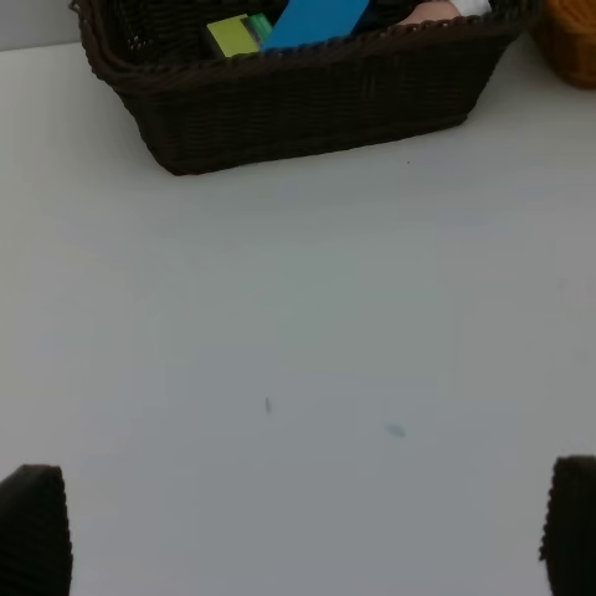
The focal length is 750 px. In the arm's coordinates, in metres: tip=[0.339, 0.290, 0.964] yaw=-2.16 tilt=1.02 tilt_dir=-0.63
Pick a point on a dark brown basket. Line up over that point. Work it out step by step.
Dark brown basket: at (303, 104)
Going straight down, the gripper lands: below the image
Offset right in the image ≈ 0.024 m
Offset up in the image ≈ 0.340 m
Image right, in the arm's axes = (cos(yaw), sin(yaw)) = (cos(-2.16), sin(-2.16)) = (-0.556, -0.831)
Image up, in the arm's axes = (-sin(yaw), cos(yaw)) = (0.831, -0.556)
Move = offset right × image right + offset up × image up = 0.024 × (-0.556, -0.831) + 0.340 × (0.831, -0.556) = (0.269, -0.209) m
Target = tip + move = (0.339, 0.290) + (0.269, -0.209) = (0.608, 0.081) m
Distance to move = √(0.269² + (-0.209)²) = 0.341 m
Lined up to begin with (within 0.02 m)? 0.341 ≥ 0.02, so no
